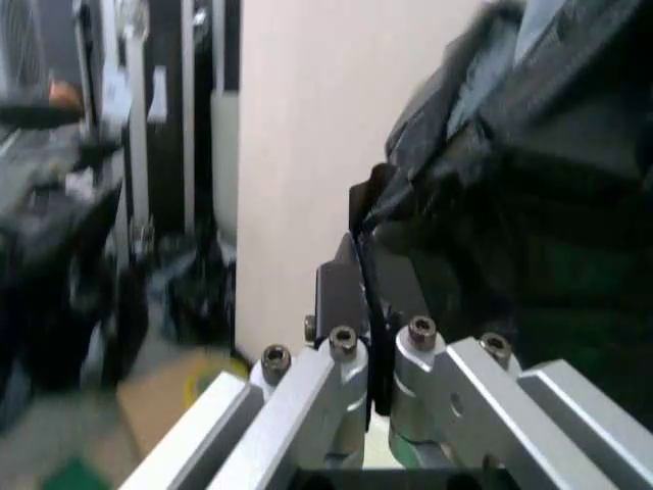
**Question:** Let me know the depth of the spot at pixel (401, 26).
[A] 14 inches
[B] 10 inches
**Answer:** A

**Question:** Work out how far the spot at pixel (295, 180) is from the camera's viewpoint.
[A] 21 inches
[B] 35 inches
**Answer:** A

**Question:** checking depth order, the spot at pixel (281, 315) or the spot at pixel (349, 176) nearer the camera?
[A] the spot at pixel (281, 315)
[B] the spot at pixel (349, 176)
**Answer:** B

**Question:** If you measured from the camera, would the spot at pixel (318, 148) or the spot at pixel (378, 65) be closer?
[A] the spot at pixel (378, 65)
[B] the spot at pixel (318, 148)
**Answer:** A

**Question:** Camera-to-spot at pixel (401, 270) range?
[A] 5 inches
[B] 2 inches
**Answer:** A

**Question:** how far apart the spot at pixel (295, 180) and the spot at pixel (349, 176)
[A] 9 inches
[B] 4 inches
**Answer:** B

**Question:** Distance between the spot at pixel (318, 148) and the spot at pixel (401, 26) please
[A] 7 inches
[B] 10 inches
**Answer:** A

